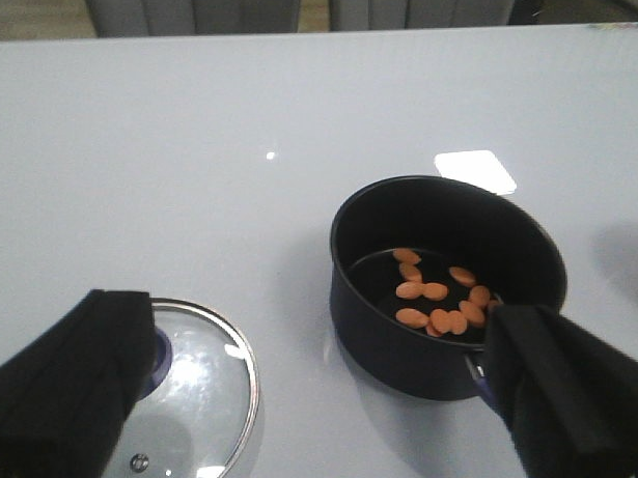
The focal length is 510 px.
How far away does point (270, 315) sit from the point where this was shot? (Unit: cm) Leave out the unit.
42.7

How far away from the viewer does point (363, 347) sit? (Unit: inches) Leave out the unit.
14.7

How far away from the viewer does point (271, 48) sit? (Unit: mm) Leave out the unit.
781

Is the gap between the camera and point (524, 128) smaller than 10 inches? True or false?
False

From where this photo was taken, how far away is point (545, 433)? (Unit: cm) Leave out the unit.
8.0

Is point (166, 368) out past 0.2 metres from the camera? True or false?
True

